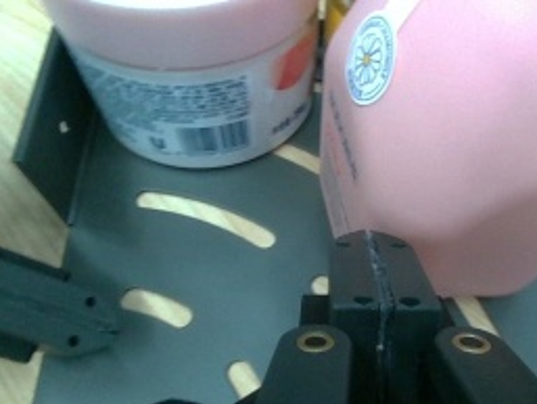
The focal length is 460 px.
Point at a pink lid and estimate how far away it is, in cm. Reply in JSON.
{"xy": [147, 34], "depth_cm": 12.5}
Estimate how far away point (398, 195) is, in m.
0.096
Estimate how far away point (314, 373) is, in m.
0.065
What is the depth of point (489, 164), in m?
0.086
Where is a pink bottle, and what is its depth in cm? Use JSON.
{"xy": [489, 99], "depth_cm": 8.2}
